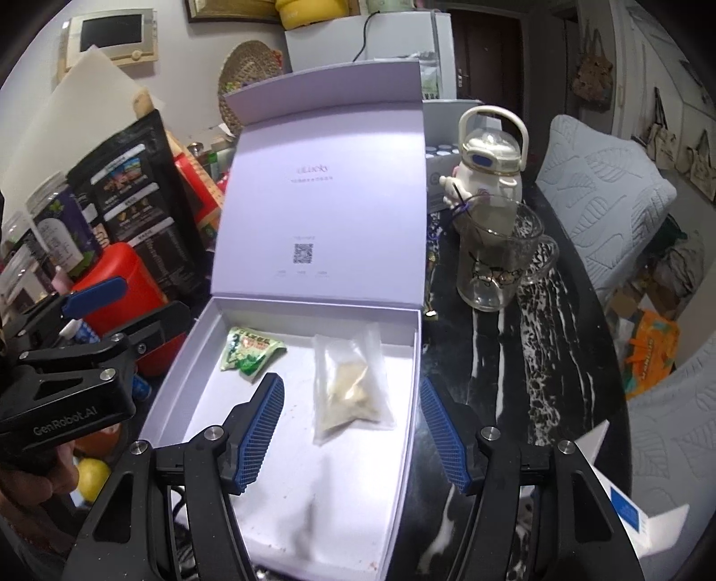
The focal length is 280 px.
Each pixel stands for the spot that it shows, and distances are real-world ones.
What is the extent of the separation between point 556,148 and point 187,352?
80.0cm

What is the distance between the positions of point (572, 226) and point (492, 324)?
34.2 cm

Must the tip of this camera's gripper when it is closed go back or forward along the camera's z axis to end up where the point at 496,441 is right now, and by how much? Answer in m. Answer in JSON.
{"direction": "back", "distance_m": 0.060}

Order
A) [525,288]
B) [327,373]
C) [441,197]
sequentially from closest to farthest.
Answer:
[327,373], [525,288], [441,197]

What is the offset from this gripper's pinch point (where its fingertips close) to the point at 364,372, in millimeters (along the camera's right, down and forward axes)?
(10, 27, 122)

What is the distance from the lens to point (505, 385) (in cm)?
22.8

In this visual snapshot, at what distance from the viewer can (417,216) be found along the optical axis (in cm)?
23.0

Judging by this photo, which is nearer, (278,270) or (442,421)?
(442,421)

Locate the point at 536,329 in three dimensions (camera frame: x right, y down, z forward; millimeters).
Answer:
(209, 28, 262)

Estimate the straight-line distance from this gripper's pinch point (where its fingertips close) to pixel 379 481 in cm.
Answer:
12.0

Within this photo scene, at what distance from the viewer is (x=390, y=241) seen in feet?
0.771

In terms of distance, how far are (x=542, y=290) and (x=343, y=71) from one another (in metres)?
0.350

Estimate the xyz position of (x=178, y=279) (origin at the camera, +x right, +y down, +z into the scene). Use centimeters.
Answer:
(-23.2, -3.4, 31.4)

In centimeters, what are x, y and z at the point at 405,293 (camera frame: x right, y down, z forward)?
(4.5, -0.9, 23.2)

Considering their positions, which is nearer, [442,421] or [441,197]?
[442,421]

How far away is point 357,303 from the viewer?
241 mm

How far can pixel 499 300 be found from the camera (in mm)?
271

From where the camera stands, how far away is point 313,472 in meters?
0.197

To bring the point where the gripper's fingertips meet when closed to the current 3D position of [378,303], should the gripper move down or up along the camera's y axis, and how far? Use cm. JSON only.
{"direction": "up", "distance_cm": 3.7}

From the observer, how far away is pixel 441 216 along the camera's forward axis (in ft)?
1.418

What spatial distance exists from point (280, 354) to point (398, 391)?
0.418 ft

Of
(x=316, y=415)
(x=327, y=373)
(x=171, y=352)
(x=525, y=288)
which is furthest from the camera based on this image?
(x=525, y=288)

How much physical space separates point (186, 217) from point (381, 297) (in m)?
0.253

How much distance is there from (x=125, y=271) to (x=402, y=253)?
0.900 ft

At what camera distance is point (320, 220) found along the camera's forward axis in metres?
0.250

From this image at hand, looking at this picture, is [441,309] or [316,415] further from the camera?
[441,309]

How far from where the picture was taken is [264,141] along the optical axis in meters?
0.271
